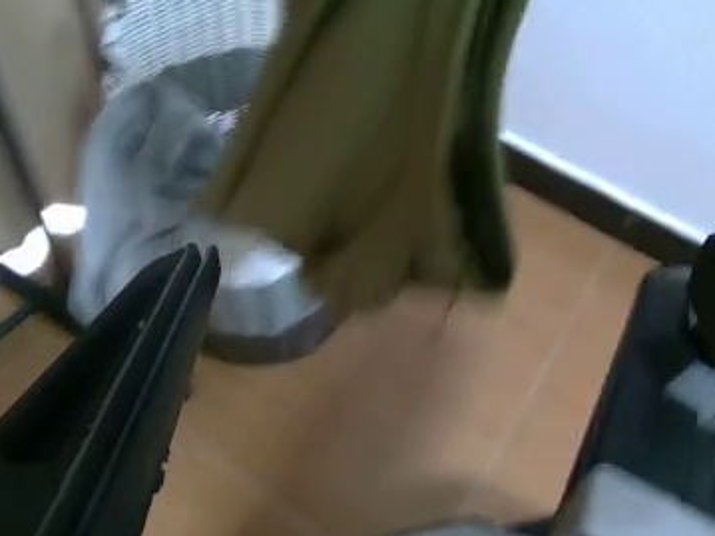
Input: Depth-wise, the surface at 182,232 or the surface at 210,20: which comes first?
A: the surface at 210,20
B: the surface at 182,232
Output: B
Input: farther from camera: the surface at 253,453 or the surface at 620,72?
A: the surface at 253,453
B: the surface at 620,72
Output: B
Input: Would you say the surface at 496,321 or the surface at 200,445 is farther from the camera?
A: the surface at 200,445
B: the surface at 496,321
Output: B
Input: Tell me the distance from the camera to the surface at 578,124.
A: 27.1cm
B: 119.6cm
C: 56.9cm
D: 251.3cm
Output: B
